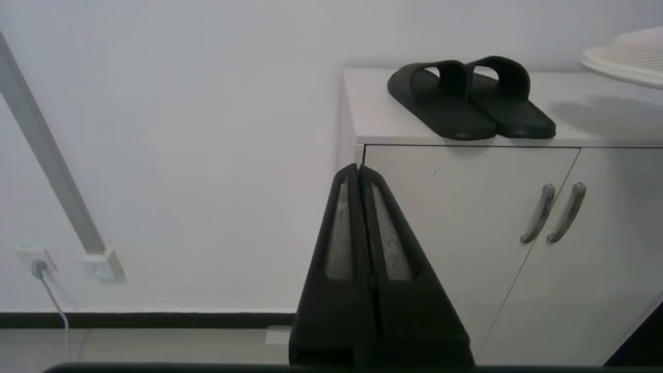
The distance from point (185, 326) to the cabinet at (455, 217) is 0.82 m.
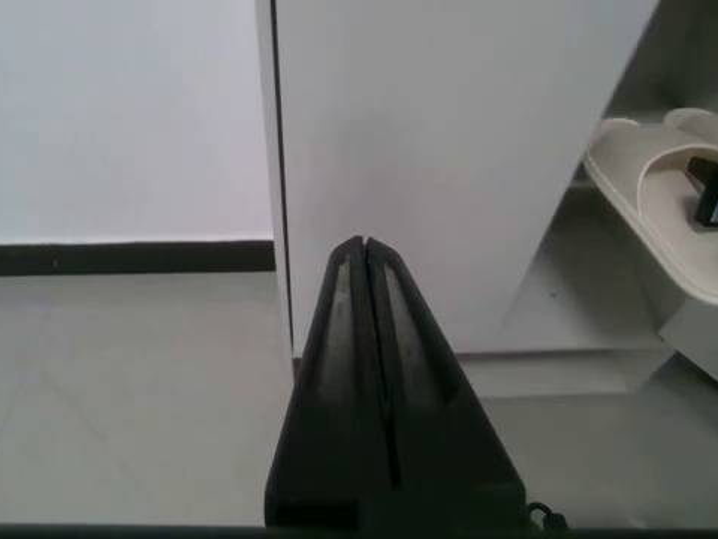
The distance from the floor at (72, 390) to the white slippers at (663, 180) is 0.72 m.
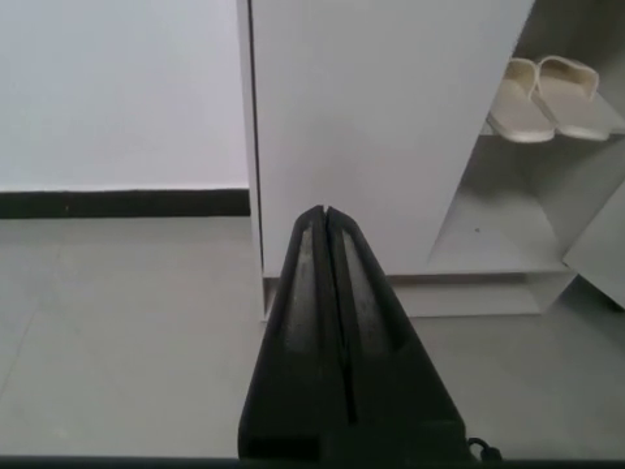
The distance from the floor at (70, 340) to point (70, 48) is 0.45 m.
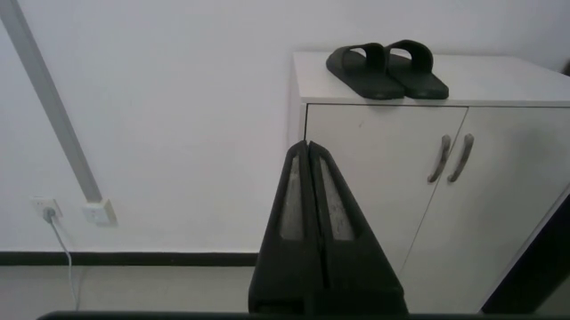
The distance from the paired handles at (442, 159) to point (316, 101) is 0.23 m.
